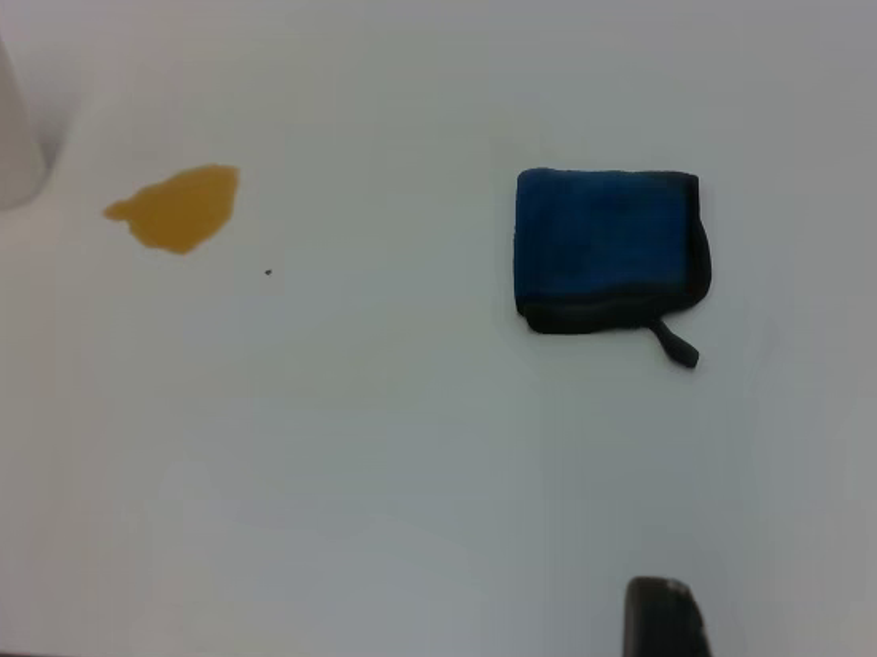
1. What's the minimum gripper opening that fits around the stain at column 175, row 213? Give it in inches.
It measures about 2.8 in.
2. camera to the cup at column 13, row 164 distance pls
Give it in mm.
603 mm or so.
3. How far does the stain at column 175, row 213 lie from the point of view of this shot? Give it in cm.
Looks like 61.9 cm.
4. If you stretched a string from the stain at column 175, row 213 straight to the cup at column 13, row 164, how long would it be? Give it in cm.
That's roughly 10.0 cm.
